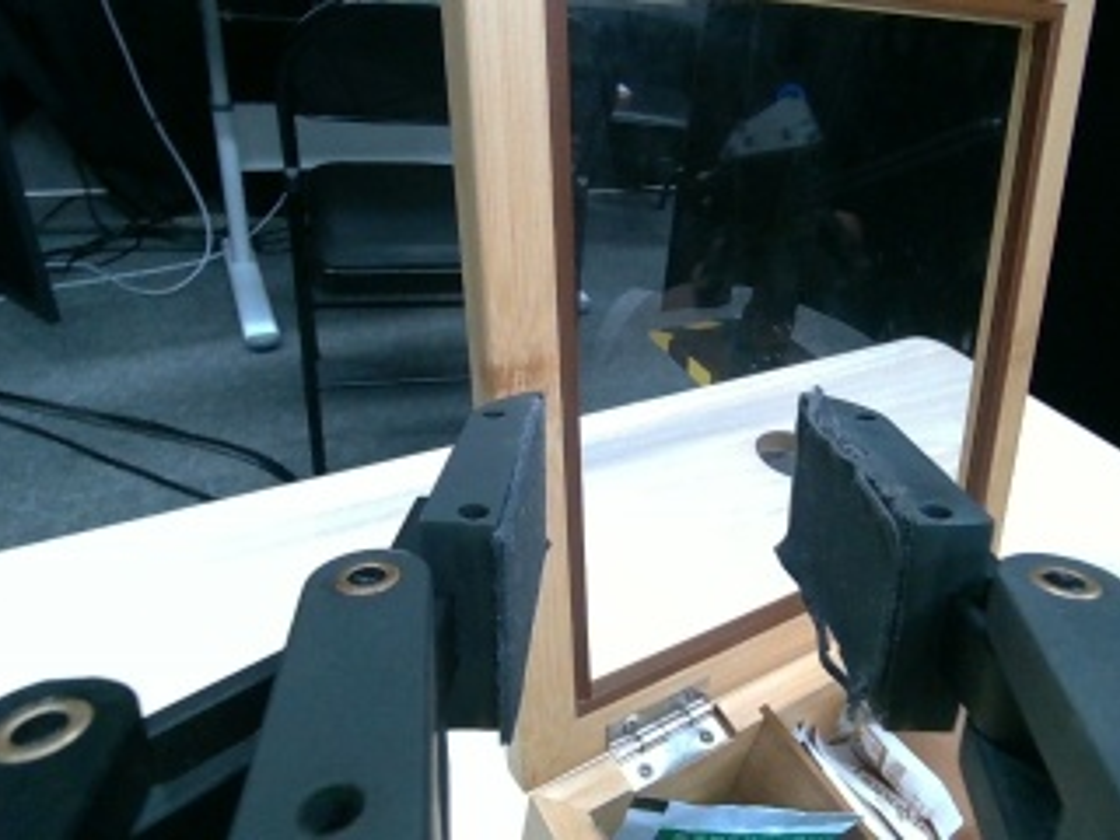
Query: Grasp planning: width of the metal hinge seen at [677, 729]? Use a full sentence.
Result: The width of the metal hinge seen at [677, 729] is 0.018 metres.
